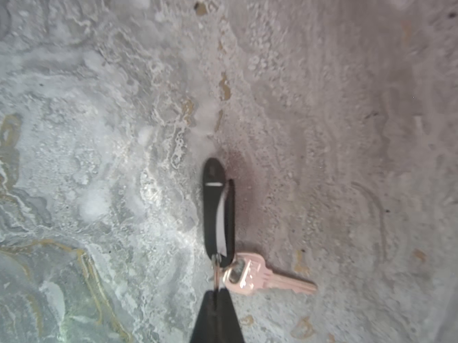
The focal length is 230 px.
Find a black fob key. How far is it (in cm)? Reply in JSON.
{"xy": [217, 188], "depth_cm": 11.9}
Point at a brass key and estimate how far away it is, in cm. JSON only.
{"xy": [246, 276], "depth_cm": 13.3}
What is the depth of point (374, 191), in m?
0.118
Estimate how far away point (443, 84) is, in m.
0.104
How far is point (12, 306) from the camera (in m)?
0.149
